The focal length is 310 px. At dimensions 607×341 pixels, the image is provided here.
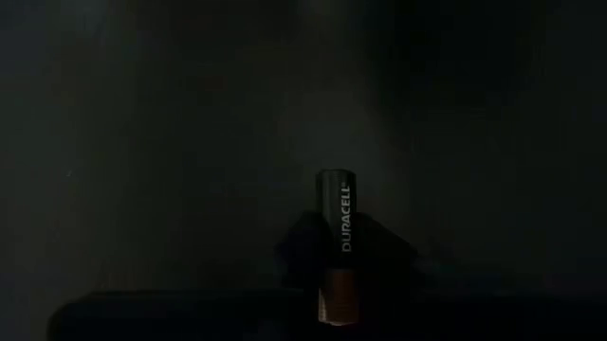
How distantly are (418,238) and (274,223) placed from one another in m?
0.04

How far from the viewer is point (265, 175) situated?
9.3 cm

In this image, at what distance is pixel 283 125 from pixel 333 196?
1.08 inches

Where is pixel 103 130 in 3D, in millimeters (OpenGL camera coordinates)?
(-70, 15, -105)

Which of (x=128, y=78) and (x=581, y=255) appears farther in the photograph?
(x=128, y=78)

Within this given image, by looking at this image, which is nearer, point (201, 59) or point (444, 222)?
point (444, 222)

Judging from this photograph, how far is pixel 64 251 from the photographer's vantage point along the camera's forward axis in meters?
0.10

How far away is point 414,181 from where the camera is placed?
3.60 inches

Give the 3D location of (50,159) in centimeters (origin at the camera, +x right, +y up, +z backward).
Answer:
(-8.8, 0.5, -10.5)

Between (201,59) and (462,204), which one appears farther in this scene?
(201,59)

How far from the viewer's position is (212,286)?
0.289ft

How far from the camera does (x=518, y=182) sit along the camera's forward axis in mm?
89

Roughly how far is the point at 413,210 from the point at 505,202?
2.6cm

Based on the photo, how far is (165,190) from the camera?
9.5cm

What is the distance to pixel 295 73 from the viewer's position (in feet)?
0.33

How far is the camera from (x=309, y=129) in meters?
0.10

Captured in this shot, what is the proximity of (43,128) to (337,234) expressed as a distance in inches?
4.39

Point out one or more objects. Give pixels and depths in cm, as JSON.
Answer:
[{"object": "battery", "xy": [336, 248], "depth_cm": 8.6}]
